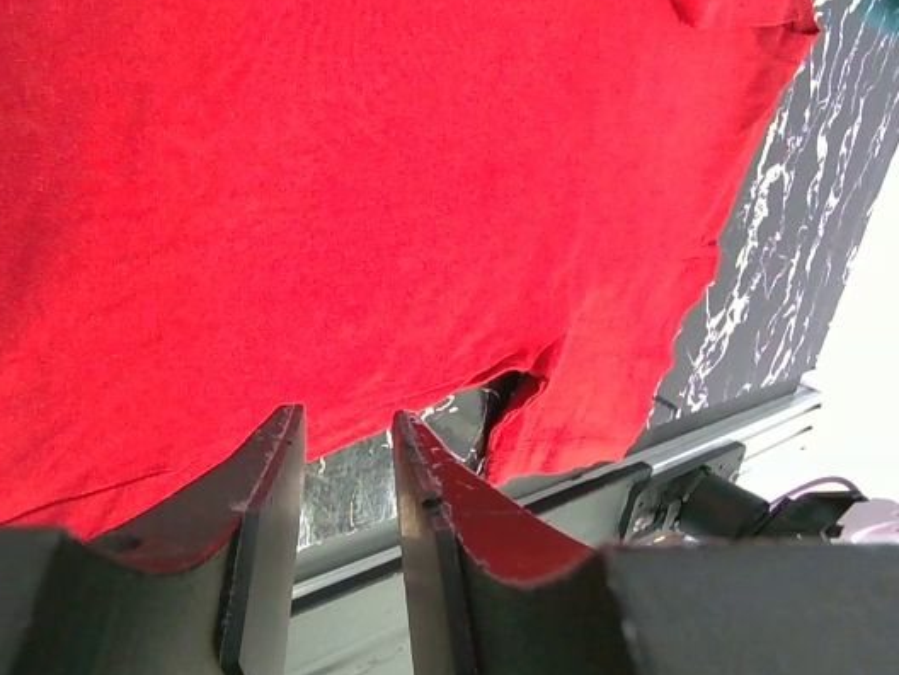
the red cloth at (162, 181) approach depth from the fingertips ... 11.4 centimetres
the red cloth horizontal side vs hand ... left
